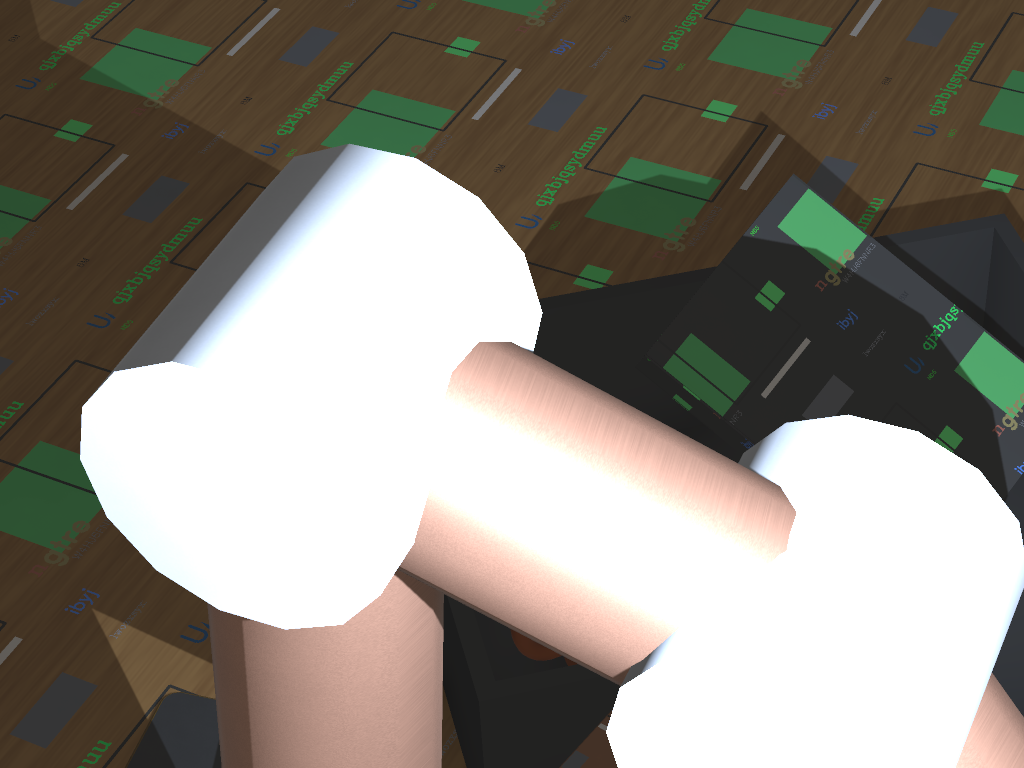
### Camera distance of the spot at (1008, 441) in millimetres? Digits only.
1312

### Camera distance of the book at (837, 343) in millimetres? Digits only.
1310

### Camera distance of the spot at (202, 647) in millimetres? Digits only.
1396

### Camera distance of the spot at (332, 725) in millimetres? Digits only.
743

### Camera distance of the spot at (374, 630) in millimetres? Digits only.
718

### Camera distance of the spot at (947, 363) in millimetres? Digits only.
1317

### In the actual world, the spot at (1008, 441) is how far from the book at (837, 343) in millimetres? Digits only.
108

